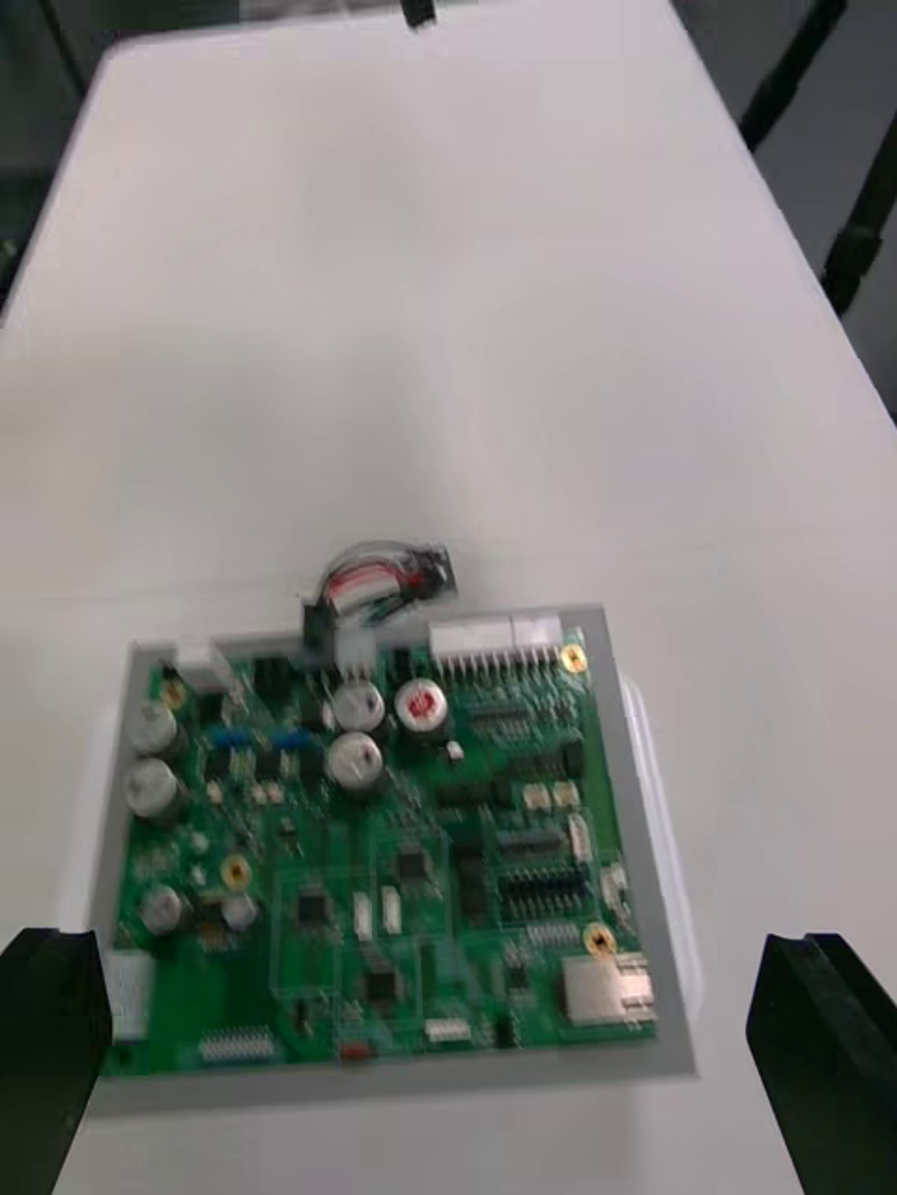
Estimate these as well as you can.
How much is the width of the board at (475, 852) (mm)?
That'd be about 172 mm.

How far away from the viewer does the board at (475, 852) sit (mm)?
The board at (475, 852) sits about 249 mm away.

